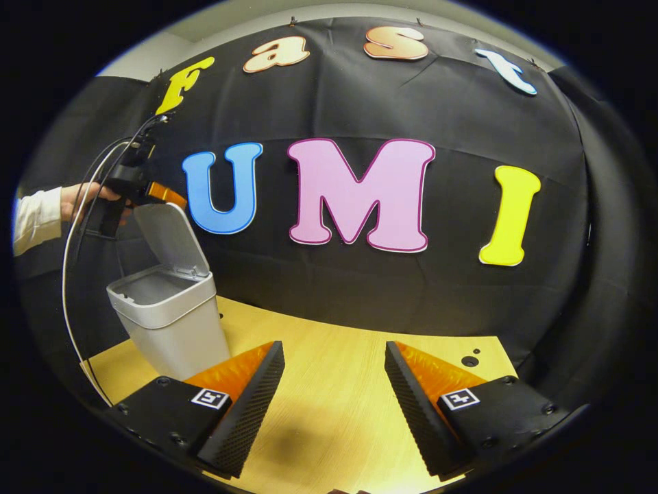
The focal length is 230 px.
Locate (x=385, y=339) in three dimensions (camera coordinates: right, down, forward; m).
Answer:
(0.174, 0.320, 0.600)

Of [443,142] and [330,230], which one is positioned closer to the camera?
[443,142]

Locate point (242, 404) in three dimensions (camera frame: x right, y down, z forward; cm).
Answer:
(-3.8, 7.7, 6.5)

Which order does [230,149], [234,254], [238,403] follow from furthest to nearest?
[234,254], [230,149], [238,403]

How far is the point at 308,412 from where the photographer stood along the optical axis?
33.6cm

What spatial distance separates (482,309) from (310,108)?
782 mm

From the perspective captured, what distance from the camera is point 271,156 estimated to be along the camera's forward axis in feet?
1.759

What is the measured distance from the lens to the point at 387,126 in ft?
1.394

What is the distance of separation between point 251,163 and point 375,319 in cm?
63.4

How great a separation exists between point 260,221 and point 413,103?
1.811 ft

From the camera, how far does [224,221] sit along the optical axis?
0.646m

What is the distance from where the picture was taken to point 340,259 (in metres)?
0.574

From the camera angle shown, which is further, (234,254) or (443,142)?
(234,254)

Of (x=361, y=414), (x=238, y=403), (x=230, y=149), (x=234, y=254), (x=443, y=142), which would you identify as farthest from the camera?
(x=234, y=254)

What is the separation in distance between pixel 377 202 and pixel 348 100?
0.312 m

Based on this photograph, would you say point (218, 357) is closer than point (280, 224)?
Yes

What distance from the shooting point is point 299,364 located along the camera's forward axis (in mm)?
500

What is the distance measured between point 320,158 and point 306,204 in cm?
13.7

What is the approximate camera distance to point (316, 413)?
33.3 cm

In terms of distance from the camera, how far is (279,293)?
0.689m

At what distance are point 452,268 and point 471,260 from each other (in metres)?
0.055

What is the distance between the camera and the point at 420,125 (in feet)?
1.314

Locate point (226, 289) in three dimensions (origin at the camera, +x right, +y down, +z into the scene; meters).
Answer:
(-0.398, 0.183, 0.767)
